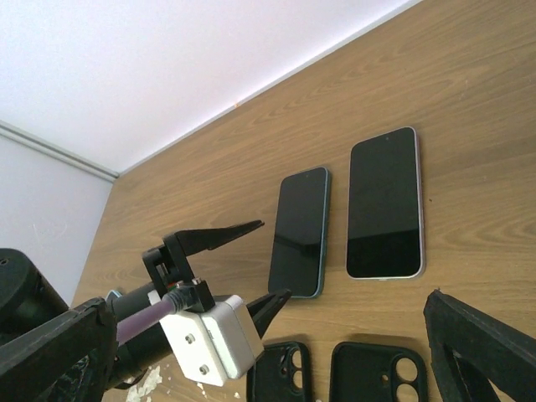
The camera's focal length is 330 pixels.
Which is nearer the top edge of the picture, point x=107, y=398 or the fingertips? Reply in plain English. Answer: The fingertips are nearer the top of the picture than point x=107, y=398.
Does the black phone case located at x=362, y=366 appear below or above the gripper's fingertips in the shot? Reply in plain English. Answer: In the shot, the black phone case located at x=362, y=366 is below the gripper's fingertips.
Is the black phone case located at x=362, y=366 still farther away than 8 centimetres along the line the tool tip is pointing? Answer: Yes
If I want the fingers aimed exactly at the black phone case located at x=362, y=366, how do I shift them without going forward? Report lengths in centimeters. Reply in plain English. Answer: In the wrist camera view, aligning the jaws with the black phone case located at x=362, y=366 takes a move of 8 centimetres to the right and 17 centimetres down.
